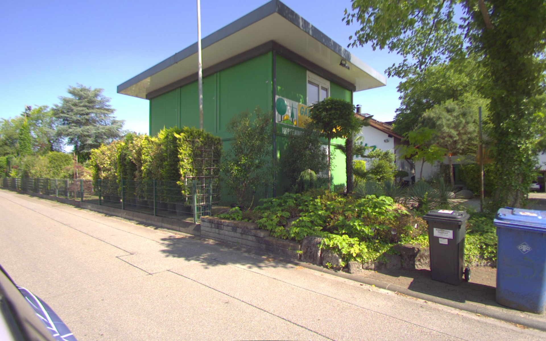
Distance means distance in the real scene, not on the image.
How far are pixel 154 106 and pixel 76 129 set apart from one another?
4074 cm

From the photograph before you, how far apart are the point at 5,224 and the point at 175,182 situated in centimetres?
571

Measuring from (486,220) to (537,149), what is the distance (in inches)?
81.6

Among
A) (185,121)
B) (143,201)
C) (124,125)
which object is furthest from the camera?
(124,125)

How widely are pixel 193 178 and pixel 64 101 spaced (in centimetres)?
5398

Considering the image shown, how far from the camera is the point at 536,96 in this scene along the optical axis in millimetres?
5520

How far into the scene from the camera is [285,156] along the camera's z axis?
9.05 m

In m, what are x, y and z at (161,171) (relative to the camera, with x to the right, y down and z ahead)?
(-3.16, 0.05, 8.39)

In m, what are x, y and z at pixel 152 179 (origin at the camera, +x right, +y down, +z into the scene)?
(-3.82, 0.33, 9.34)

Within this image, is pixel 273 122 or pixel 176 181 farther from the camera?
pixel 176 181

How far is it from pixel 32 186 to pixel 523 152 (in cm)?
2883

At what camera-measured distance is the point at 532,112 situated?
18.1 feet

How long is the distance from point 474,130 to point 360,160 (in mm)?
8955

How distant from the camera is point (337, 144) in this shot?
11.1m

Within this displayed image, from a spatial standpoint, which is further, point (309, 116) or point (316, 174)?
point (309, 116)

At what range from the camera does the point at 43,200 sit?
18.9 meters

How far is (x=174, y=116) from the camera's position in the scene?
45.3 feet

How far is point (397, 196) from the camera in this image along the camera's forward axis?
23.2 feet

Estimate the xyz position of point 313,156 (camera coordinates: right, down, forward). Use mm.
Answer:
(1421, -404, 9099)

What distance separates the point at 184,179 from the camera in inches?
300

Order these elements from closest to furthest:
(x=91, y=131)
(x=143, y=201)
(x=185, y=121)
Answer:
(x=143, y=201), (x=185, y=121), (x=91, y=131)

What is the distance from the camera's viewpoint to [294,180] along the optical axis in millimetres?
9272

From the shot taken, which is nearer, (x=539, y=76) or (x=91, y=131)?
(x=539, y=76)
